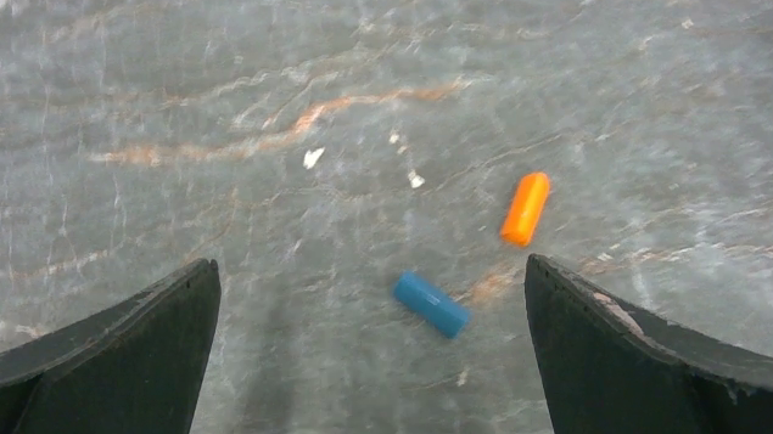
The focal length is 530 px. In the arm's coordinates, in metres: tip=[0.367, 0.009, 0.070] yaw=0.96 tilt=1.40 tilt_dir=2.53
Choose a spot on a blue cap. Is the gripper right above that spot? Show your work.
Blue cap: pixel (418, 294)
Spot straight below the gripper: (371, 331)
Gap right in the picture ≈ 0.018 m
Gap up in the picture ≈ 0.011 m
Picture right, in the arm's axes = (cos(yaw), sin(yaw)) = (cos(0.96), sin(0.96)) = (0.574, 0.819)
Picture up, in the arm's axes = (-sin(yaw), cos(yaw)) = (-0.819, 0.574)
Move = gap right * picture right + gap up * picture up = 0.018 * (0.574, 0.819) + 0.011 * (-0.819, 0.574) = (0.001, 0.021) m
New position = tip + move = (0.367, 0.009) + (0.001, 0.021) = (0.368, 0.030) m
Length of the move = sqrt(0.001^2 + 0.021^2) = 0.021 m
Lined up (within 0.02 m)? 0.021 >= 0.02, so no
